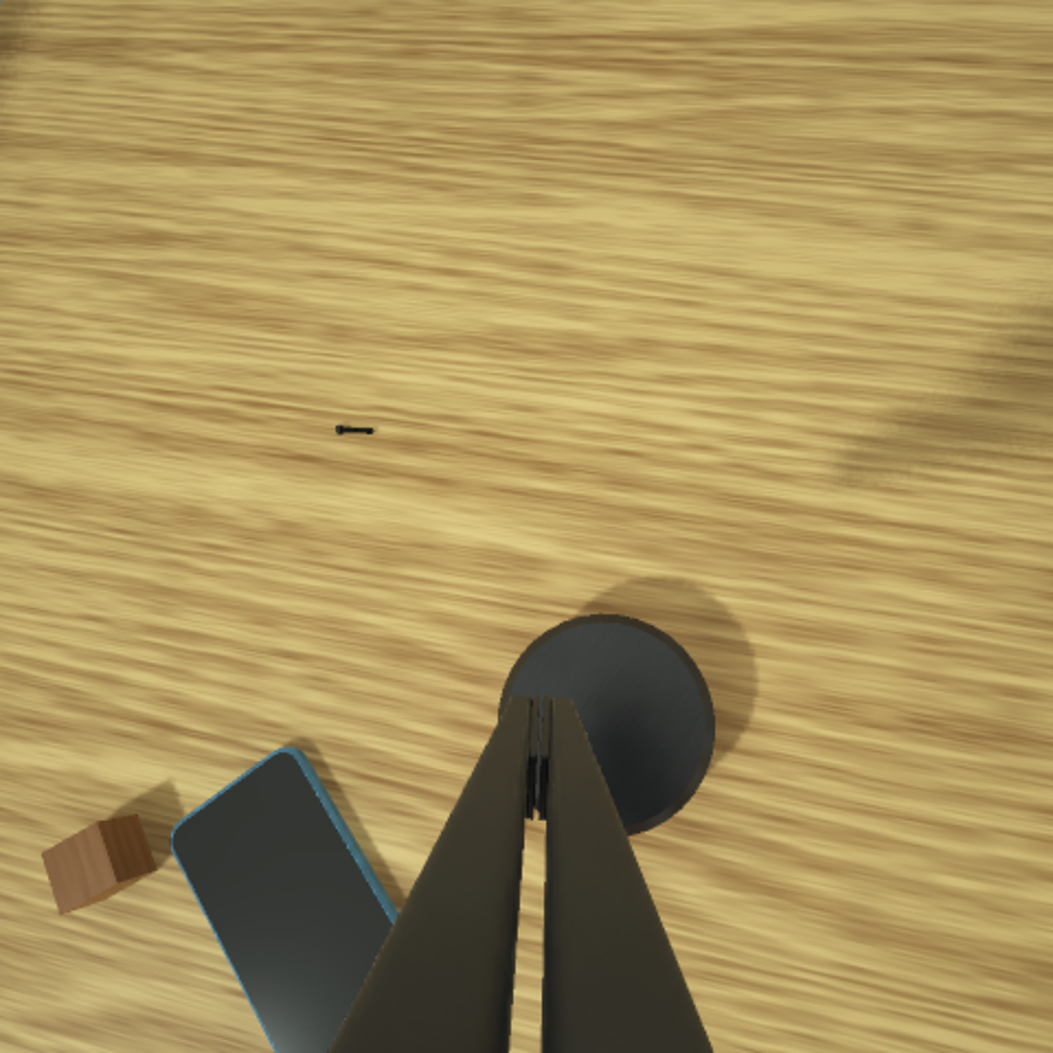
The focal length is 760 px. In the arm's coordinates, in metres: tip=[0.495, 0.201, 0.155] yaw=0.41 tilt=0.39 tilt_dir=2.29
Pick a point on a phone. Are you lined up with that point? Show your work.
Phone: at (286, 898)
Spot straight below the gripper: (582, 719)
Error right in the image: about -0.123 m
Error up in the image: about -0.079 m
Image right, in the arm's axes = (cos(yaw), sin(yaw)) = (cos(0.41), sin(0.41)) = (0.917, 0.399)
Image up, in the arm's axes = (-sin(yaw), cos(yaw)) = (-0.399, 0.917)
Move = error right * image right + error up * image up = -0.123 * (0.917, 0.399) + (-0.079) * (-0.399, 0.917) = (-0.081, -0.122) m
New position = tip + move = (0.495, 0.201) + (-0.081, -0.122) = (0.414, 0.079) m
Distance to move = sqrt((-0.081)^2 + (-0.122)^2) = 0.146 m
Lined up (within 0.02 m)? 0.146 >= 0.02, so no
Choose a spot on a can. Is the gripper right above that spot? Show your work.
Can: at (626, 709)
Spot straight below the gripper: (582, 719)
Error right in the image: about 0.017 m
Error up in the image: about 0.005 m
Image right, in the arm's axes = (cos(yaw), sin(yaw)) = (cos(0.41), sin(0.41)) = (0.917, 0.399)
Image up, in the arm's axes = (-sin(yaw), cos(yaw)) = (-0.399, 0.917)
Move = error right * image right + error up * image up = 0.017 * (0.917, 0.399) + 0.005 * (-0.399, 0.917) = (0.014, 0.011) m
New position = tip + move = (0.495, 0.201) + (0.014, 0.011) = (0.509, 0.212) m
Distance to move = sqrt(0.014^2 + 0.011^2) = 0.018 m
Lined up (within 0.02 m)? 0.018 < 0.02, so yes
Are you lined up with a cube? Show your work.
Cube: at (97, 863)
Spot straight below the gripper: (582, 719)
Error right in the image: about -0.198 m
Error up in the image: about -0.068 m
Image right, in the arm's axes = (cos(yaw), sin(yaw)) = (cos(0.41), sin(0.41)) = (0.917, 0.399)
Image up, in the arm's axes = (-sin(yaw), cos(yaw)) = (-0.399, 0.917)
Move = error right * image right + error up * image up = -0.198 * (0.917, 0.399) + (-0.068) * (-0.399, 0.917) = (-0.154, -0.141) m
New position = tip + move = (0.495, 0.201) + (-0.154, -0.141) = (0.341, 0.060) m
Distance to move = sqrt((-0.154)^2 + (-0.141)^2) = 0.209 m
Lined up (within 0.02 m)? 0.209 >= 0.02, so no
